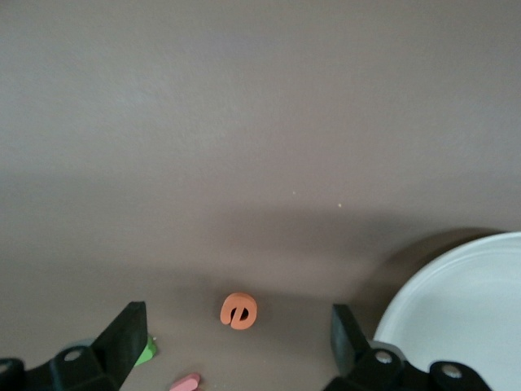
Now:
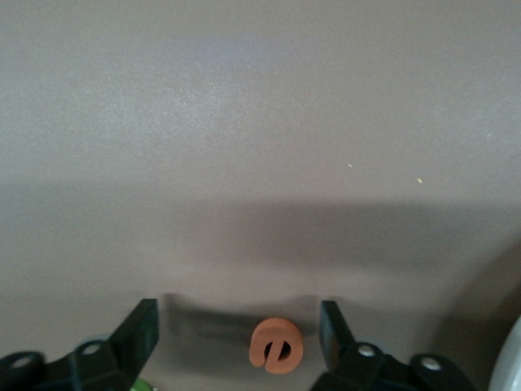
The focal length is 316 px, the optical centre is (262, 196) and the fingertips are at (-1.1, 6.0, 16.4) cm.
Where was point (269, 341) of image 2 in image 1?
[234, 307]
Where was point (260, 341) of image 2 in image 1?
[228, 307]
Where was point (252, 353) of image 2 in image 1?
[222, 315]
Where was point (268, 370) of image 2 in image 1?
[232, 326]
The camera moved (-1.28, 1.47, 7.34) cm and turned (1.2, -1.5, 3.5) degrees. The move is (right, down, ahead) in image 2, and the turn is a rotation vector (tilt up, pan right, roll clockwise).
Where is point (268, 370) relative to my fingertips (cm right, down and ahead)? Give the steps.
Match in image 1: (232, 326)
Lens distortion: small
Without the rotation = (232, 326) rotated by (-1.2, 1.5, -3.5) degrees = (248, 335)
Shift in y = 335 - 370 = -35 px
Pixels from centre = 335 - 196 = 139 px
Depth = (focal length * move down - pixels from centre * move ahead) / shift = (316 * 1.47 - 139 * 7.34) / (-35) = (464.52 - 1020.26) / (-35) = -555.74 / (-35) = 15.9 cm
Right of the camera = (x - centre x) * depth / focal length = (268 - 262) * 15.9 / 316 = 0.3 cm
Down from the camera = (y - centre y) * depth / focal length = (370 - 196) * 15.9 / 316 = 8.8 cm
Offset = (right, down, depth) - fingertips = (0.3, 8.8, 15.9) - (-1.1, 6.0, 16.4) = (1.4, 2.8, -0.5) cm
If I closed now, would that point be between the fingertips? no
